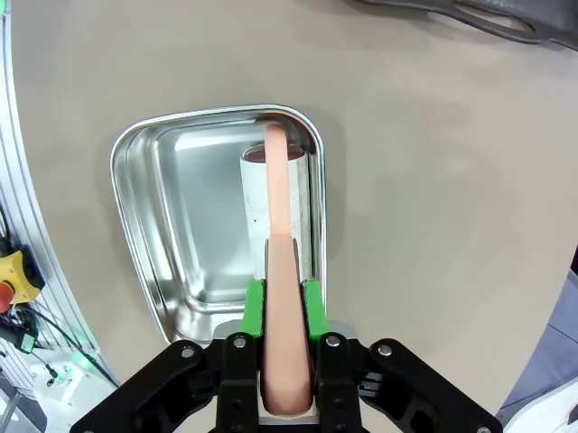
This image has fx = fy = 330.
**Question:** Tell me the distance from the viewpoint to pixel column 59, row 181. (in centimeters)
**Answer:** 23.0 centimeters

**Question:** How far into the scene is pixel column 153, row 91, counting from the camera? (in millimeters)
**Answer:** 210 millimeters

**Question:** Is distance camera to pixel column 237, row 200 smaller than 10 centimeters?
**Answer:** nope

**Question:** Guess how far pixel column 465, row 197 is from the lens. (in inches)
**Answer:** 10.3 inches

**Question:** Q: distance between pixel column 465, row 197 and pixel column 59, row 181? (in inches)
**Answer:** 14.0 inches

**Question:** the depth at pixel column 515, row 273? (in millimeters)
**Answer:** 307 millimeters

